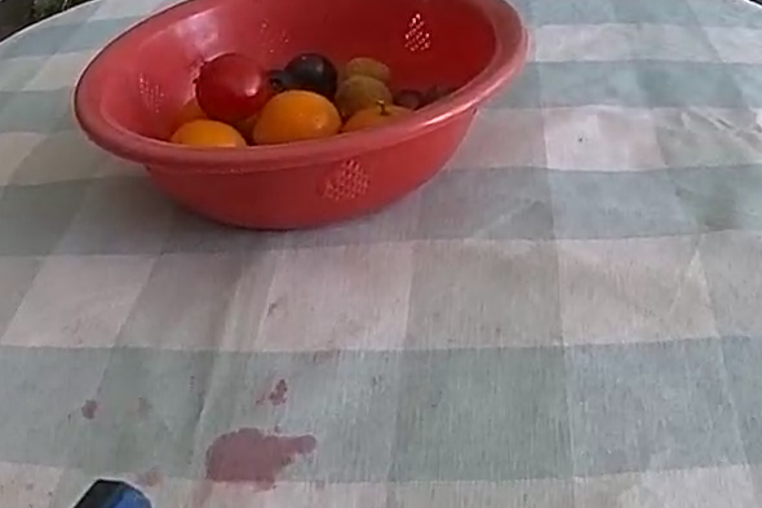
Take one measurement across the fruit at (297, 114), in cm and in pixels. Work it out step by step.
Physical size ~ 3.5 cm
Opposite edges: (256, 119), (337, 110)
Apparent size = sqrt((337 - 256)**2 + (119 - 110)**2) = 81 px
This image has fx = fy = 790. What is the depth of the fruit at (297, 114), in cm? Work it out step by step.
Distance = focal length * physical size / apparent size = 790 * 3.5 / 81 = 34.1 cm
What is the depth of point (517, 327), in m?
0.27
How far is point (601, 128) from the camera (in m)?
0.37
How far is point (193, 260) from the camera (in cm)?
30.1
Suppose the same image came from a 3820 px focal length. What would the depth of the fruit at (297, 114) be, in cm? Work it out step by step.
Distance = focal length * physical size / apparent size = 3820 * 3.5 / 81 = 165.1 cm
